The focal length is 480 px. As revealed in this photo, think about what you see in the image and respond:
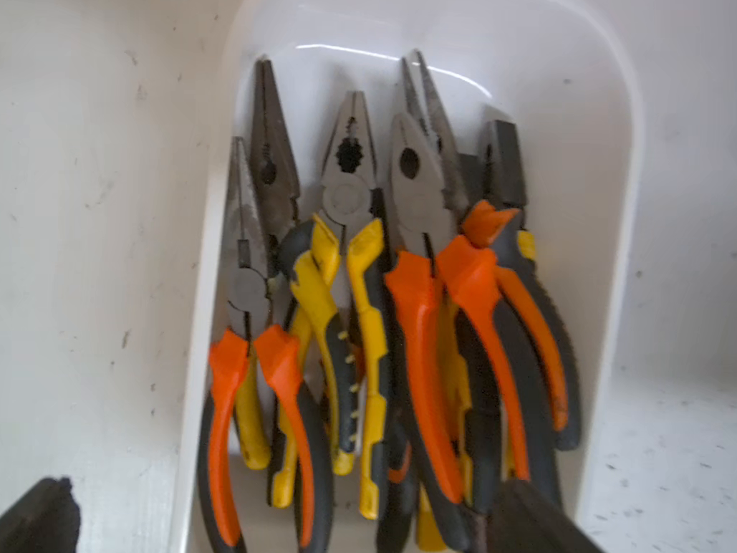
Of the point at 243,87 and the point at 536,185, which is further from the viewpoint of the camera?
the point at 536,185

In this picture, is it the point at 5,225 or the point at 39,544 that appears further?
the point at 5,225

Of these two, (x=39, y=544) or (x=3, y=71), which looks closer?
(x=39, y=544)

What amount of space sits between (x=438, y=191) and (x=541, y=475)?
0.344 ft

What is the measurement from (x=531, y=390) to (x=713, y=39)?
237 mm

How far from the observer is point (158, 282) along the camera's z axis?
0.199 meters

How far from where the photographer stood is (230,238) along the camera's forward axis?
18.6cm

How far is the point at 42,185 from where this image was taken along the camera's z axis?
0.174 m

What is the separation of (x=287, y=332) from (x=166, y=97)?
0.350 feet

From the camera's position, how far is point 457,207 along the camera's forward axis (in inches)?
8.34

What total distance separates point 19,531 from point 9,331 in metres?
0.143

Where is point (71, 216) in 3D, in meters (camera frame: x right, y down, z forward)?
(-0.124, -0.023, 0.181)

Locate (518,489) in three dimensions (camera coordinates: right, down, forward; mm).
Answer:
(26, 36, 98)

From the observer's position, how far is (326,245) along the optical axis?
0.200 metres

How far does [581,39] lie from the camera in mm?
193

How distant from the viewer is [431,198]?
0.204 metres

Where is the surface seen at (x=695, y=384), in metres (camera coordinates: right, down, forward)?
(0.187, 0.057, 0.329)

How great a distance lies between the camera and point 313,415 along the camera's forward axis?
0.626 ft

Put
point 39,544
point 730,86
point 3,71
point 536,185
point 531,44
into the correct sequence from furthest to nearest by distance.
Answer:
point 730,86 → point 536,185 → point 531,44 → point 3,71 → point 39,544

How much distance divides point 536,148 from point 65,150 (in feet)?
0.720

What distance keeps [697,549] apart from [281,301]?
0.311 meters

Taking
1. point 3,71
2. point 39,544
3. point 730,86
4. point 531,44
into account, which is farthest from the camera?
point 730,86

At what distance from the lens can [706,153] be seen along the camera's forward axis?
0.309 meters
